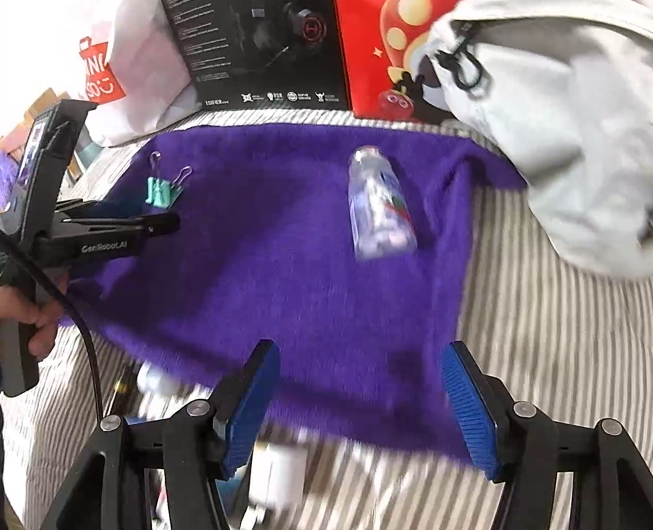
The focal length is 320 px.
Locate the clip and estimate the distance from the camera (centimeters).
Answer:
(162, 190), 27.5 centimeters

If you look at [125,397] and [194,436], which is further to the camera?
[125,397]

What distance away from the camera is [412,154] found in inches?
8.60

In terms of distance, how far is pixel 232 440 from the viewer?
0.225 feet

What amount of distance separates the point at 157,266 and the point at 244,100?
0.750 ft

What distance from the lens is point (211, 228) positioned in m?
0.253

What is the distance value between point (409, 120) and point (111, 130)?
41.7 centimetres

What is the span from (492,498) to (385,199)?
0.624 ft

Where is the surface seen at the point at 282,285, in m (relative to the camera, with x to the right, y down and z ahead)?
(-0.029, 0.013, 0.211)

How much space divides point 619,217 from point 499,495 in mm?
169

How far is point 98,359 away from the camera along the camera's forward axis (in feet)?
0.710

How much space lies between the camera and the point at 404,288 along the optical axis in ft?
0.628

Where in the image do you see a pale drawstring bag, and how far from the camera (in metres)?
(587, 131), 0.110 metres

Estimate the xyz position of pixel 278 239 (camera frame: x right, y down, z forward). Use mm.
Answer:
(-35, -18, 232)

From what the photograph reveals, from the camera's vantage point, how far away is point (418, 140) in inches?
8.45

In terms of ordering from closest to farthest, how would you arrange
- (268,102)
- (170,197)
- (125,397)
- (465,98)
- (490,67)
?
(490,67) < (465,98) < (125,397) < (170,197) < (268,102)

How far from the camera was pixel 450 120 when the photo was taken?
10.05 inches

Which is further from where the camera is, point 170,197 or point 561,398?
point 170,197

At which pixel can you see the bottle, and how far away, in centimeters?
[381,203], 19.0 centimeters

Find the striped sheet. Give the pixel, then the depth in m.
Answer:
(587, 378), 0.138 m

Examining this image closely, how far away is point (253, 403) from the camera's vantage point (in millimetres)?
86
